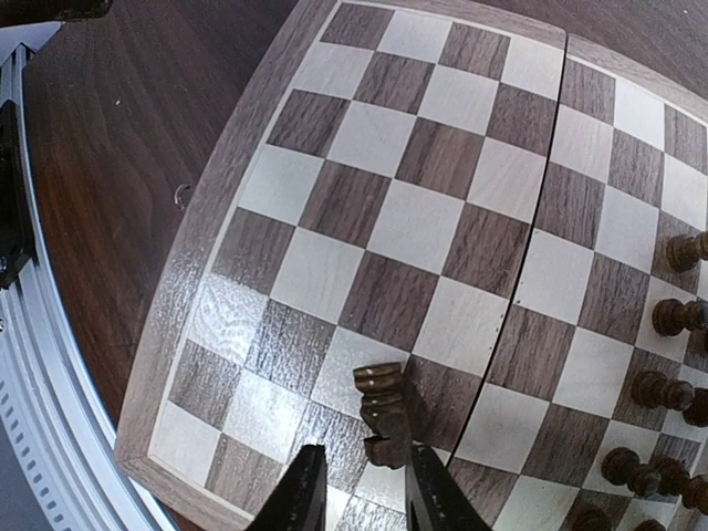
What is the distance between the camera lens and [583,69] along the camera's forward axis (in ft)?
0.466

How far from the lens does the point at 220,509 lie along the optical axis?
0.133 metres

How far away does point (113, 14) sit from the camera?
23.8 centimetres

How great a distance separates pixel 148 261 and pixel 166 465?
4.22 inches

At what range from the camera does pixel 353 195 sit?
147 mm

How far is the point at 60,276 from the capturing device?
19.5cm

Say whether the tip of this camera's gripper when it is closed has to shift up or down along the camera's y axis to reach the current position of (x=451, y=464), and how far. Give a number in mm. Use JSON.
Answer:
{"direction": "down", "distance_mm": 21}

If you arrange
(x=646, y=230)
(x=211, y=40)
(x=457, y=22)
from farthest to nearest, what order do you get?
(x=211, y=40)
(x=457, y=22)
(x=646, y=230)

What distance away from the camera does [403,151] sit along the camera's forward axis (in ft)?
0.484

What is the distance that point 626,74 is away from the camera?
0.455 ft

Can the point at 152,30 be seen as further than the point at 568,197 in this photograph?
Yes

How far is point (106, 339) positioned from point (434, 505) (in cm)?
20.0

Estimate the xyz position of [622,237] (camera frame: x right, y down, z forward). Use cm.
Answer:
(10.8, -1.0, 12.8)

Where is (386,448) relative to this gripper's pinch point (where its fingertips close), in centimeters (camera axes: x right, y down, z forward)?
(0.8, 0.8, 2.4)

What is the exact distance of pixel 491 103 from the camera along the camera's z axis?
5.72 inches

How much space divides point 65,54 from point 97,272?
0.241 metres

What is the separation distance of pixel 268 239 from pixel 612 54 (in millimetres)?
193

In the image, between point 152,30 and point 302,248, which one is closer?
point 302,248

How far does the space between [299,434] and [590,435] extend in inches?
4.53

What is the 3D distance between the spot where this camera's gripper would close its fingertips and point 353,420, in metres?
0.041

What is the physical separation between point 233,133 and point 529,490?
199mm

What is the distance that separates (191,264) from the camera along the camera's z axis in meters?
0.153

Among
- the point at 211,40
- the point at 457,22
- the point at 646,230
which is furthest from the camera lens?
the point at 211,40

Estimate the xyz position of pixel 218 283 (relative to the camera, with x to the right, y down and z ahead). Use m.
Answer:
(-0.059, 0.009, 0.150)

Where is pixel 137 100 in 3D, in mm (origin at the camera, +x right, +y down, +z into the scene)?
(-150, -110, 208)

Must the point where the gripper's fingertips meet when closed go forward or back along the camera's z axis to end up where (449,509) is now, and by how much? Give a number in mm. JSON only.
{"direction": "back", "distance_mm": 31}
